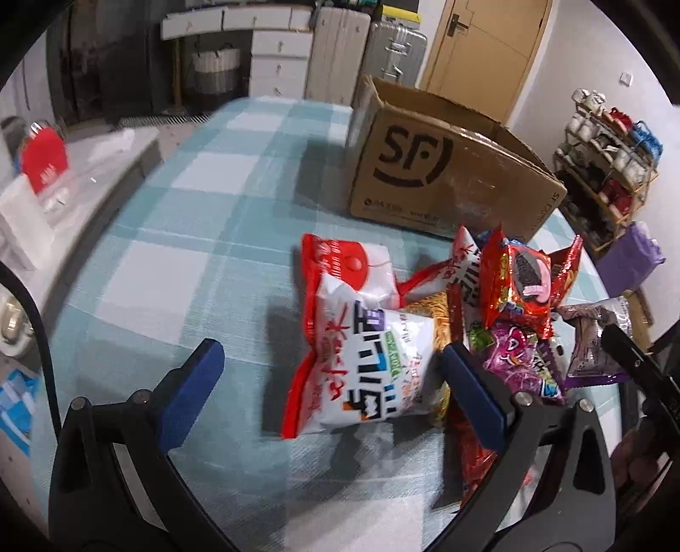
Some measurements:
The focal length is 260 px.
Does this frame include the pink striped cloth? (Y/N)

N.

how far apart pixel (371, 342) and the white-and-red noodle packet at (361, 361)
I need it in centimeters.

1.1cm.

